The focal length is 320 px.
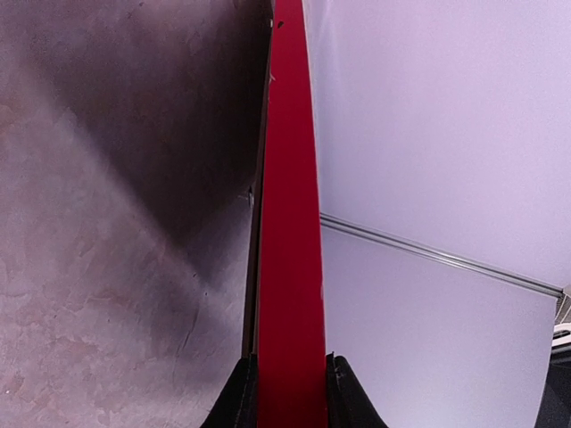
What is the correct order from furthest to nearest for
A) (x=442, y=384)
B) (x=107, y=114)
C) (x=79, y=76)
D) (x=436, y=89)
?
(x=442, y=384) → (x=436, y=89) → (x=107, y=114) → (x=79, y=76)

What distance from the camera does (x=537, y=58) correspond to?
13.11 inches

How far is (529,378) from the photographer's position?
2.307ft

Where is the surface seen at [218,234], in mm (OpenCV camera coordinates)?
(-82, 24, 374)

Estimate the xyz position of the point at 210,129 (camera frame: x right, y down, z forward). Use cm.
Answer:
(-7.4, -8.2, 29.2)

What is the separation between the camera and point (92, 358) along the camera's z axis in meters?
0.209

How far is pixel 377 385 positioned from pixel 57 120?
93.0 centimetres

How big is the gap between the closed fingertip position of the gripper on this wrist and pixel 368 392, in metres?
0.856

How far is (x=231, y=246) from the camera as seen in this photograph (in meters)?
0.421

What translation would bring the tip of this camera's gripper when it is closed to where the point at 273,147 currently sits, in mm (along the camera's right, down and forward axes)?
(-6, -77, 26)

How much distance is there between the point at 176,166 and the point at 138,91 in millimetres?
82

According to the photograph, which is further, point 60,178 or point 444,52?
point 444,52

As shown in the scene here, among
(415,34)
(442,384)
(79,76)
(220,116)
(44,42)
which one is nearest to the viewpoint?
(44,42)

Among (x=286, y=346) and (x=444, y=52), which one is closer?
(x=286, y=346)

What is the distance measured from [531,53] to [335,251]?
79.5cm

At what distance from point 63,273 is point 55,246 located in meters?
0.021

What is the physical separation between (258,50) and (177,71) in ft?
0.447

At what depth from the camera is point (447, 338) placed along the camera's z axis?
0.825m

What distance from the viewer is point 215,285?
1.333ft

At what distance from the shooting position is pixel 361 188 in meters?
0.832

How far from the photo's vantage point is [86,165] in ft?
0.558

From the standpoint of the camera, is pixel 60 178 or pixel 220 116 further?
pixel 220 116

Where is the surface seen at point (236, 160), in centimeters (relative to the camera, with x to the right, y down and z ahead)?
(-5.8, -6.4, 36.3)

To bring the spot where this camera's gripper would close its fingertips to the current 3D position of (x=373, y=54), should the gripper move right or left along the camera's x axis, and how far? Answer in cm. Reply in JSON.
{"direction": "right", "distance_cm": 14.7}

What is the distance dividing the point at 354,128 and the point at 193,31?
490 millimetres

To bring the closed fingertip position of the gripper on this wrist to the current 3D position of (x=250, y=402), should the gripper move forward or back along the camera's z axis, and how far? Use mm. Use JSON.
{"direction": "back", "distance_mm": 23}

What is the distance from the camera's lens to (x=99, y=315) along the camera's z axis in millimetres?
211
